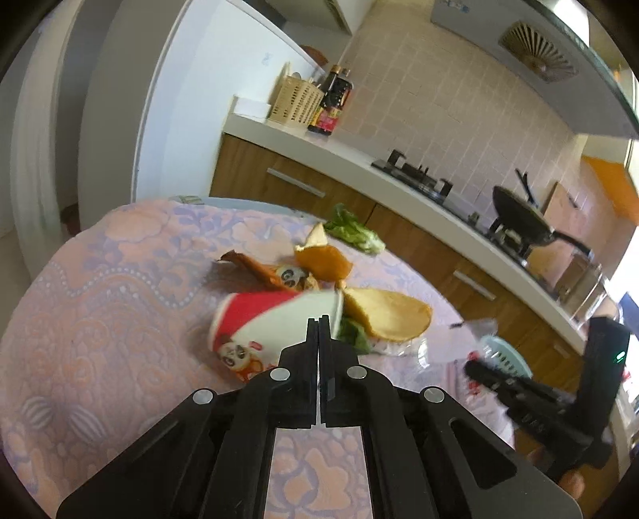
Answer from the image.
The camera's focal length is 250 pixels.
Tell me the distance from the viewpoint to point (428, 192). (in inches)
25

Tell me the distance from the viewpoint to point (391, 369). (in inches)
9

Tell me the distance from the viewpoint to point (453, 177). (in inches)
35

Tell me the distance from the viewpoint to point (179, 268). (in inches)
8

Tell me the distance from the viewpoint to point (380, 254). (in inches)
16

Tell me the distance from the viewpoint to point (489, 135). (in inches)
30

